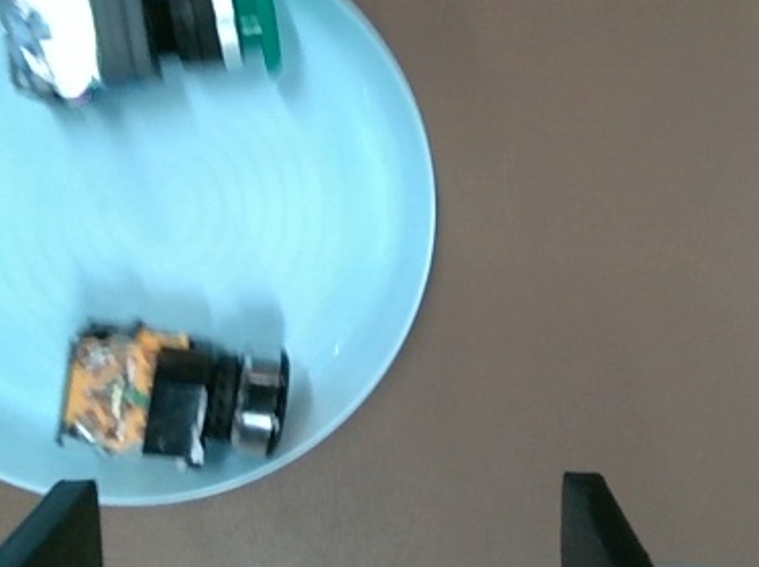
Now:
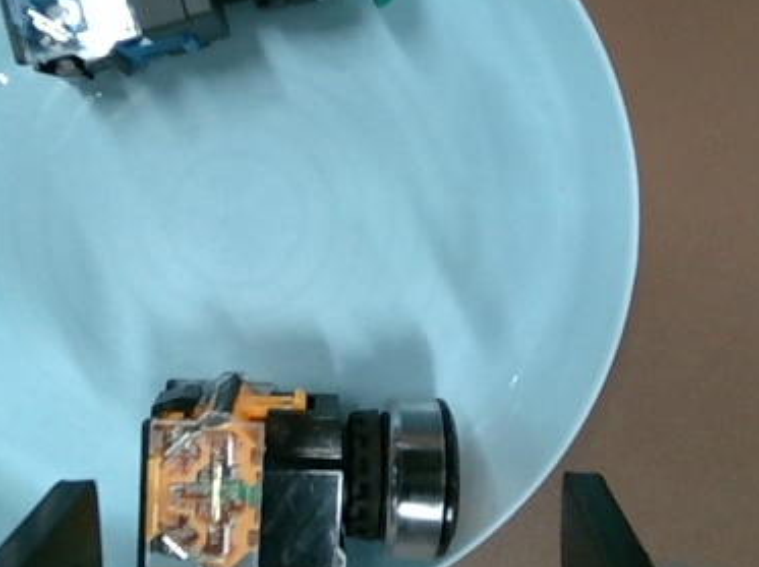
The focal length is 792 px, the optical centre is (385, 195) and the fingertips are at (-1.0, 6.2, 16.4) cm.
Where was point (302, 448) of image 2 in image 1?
[182, 373]
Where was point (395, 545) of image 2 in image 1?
[238, 445]
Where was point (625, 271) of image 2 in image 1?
[422, 272]
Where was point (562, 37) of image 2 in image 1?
[395, 109]
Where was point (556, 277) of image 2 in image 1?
[377, 273]
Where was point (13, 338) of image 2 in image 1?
out of view
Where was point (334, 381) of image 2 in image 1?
[210, 330]
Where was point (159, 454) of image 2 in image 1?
[80, 363]
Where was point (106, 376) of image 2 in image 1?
[44, 311]
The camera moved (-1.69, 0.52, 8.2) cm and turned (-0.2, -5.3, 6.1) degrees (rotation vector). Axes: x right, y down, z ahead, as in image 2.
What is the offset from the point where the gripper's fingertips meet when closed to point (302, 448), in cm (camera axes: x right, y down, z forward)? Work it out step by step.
Same point in image 1: (182, 373)
Lens distortion: small
Corrected for the turn = (182, 373) rotated by (0.2, 5.3, -6.1) degrees = (278, 383)
Parallax in y = 383 − 448 = -65 px
Pixels from centre = 383 − 195 = 188 px
Depth = (focal length × move down − pixels from centre × move ahead) / parallax = (792 × 0.52 − 188 × 8.2) / (-65) = (411.84 − 1541.6) / (-65) = -1129.76 / (-65) = 17.4 cm
Right of the camera = (x − centre x) × depth / focal length = (302 − 385) × 17.4 / 792 = -1.8 cm
Down from the camera = (y − centre y) × depth / focal length = (448 − 195) × 17.4 / 792 = 5.6 cm
Offset = (right, down, depth) − fingertips = (-1.8, 5.6, 17.4) − (-1.0, 6.2, 16.4) = (-0.8, -0.6, 1.0) cm
Would closing now pinch that exact spot? maybe
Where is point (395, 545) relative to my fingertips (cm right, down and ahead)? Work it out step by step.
Same point in image 1: (238, 445)
Lens distortion: small
Corrected for the turn = (238, 445) rotated by (0.2, 5.3, -6.1) degrees = (339, 449)
Parallax in y = 449 − 545 = -96 px
Pixels from centre = 449 − 195 = 254 px
Depth = (focal length × move down − pixels from centre × move ahead) / parallax = (792 × 0.52 − 254 × 8.2) / (-96) = (411.84 − 2082.8) / (-96) = -1670.96 / (-96) = 17.4 cm
Right of the camera = (x − centre x) × depth / focal length = (395 − 385) × 17.4 / 792 = 0.2 cm
Down from the camera = (y − centre y) × depth / focal length = (545 − 195) × 17.4 / 792 = 7.7 cm
Offset = (right, down, depth) − fingertips = (0.2, 7.7, 17.4) − (-1.0, 6.2, 16.4) = (1.2, 1.5, 1.0) cm
Would closing now pinch that exact spot? maybe
